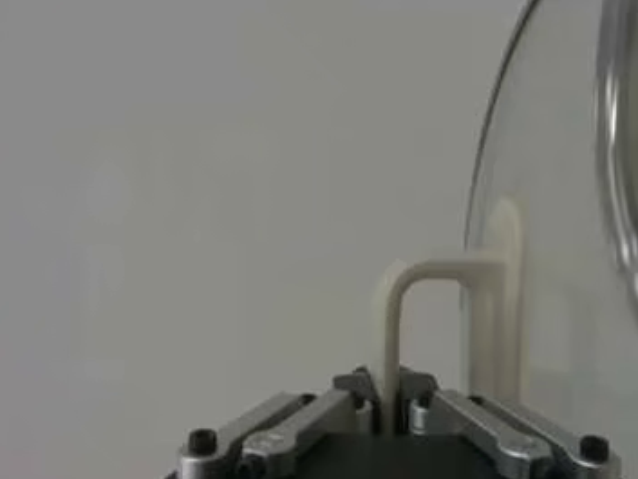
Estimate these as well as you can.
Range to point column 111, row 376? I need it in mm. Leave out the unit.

525

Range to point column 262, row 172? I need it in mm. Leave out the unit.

513

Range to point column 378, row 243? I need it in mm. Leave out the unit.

508

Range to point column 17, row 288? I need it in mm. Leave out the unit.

528

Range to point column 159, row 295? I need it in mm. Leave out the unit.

521

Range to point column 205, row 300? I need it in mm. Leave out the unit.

518

